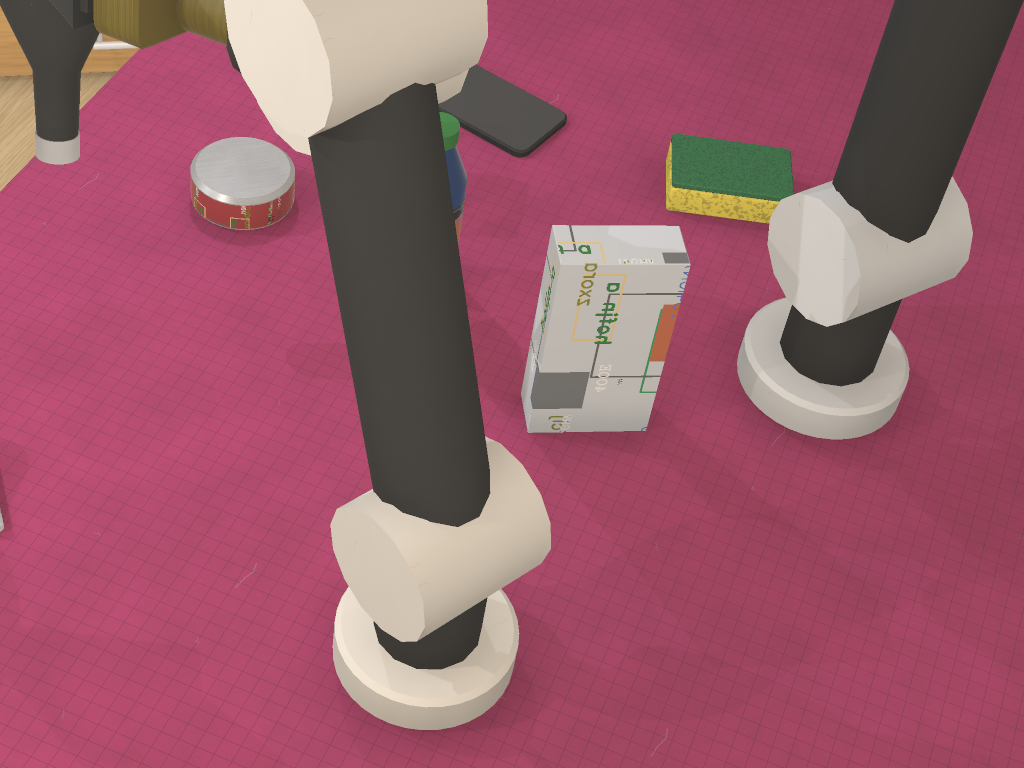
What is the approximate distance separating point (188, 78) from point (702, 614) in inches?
27.21

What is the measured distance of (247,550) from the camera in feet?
3.925

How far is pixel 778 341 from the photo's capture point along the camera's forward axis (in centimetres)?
135.3

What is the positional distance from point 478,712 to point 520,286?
0.414 metres

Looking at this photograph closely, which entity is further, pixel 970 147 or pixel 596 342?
pixel 970 147

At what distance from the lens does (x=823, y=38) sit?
1.707m

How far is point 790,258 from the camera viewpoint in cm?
126.6

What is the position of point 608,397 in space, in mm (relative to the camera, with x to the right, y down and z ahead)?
(72, 10, 1284)

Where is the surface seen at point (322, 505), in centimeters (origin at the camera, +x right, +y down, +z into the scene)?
(-13.5, 8.6, 123.1)

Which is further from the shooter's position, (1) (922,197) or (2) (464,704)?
(1) (922,197)

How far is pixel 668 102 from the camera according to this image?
1605mm

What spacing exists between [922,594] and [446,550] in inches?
16.12

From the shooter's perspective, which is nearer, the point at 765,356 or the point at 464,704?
the point at 464,704

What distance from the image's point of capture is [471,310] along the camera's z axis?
1385mm

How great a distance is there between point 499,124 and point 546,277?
1.154 feet

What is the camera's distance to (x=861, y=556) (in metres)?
1.260

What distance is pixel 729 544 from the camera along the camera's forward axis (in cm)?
125.3
